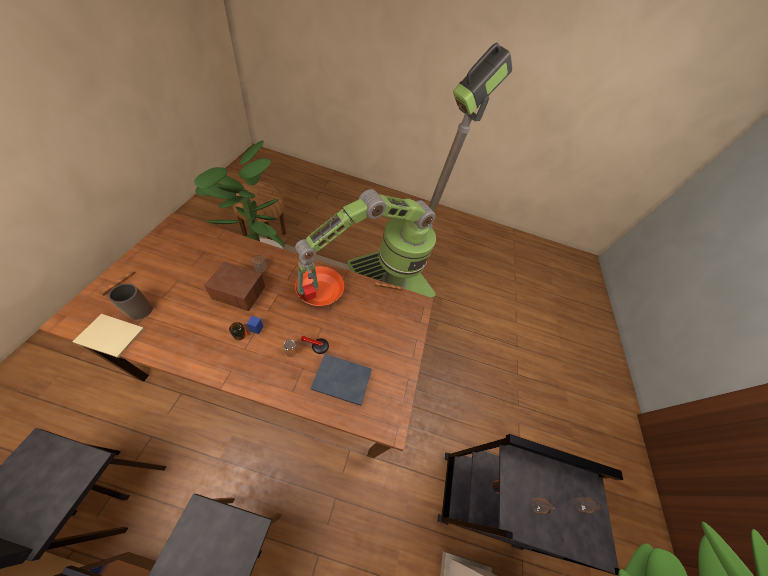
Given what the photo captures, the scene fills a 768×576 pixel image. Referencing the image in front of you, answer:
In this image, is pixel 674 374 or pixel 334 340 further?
pixel 674 374

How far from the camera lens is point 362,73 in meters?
2.887

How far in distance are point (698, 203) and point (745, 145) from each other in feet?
1.659

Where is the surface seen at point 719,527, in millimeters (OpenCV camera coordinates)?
(2129, 1520, 1810)

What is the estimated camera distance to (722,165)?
2568mm

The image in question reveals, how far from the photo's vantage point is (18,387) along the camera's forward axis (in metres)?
1.859

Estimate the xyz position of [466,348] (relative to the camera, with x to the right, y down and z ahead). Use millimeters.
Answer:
(760, 557, 2626)

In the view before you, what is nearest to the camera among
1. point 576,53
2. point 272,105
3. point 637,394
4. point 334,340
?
point 334,340

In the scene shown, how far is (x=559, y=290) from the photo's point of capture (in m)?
3.284

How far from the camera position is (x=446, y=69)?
2.687m

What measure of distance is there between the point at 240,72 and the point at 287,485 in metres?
4.031

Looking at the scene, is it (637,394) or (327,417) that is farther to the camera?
(637,394)

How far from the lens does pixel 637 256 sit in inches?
124.30

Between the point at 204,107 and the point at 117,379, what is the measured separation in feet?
8.567

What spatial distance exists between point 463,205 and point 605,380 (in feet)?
8.048

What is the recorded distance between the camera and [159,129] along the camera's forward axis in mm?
2484

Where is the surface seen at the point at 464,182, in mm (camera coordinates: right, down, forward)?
(986, -1292, 3493)

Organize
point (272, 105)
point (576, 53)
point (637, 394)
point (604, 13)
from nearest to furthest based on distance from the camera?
point (604, 13), point (576, 53), point (637, 394), point (272, 105)

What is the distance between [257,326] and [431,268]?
207.3 cm

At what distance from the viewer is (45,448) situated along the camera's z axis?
123.4 centimetres

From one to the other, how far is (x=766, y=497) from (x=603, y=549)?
131.9cm

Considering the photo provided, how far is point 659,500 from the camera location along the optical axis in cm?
217.2

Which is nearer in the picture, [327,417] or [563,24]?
[327,417]
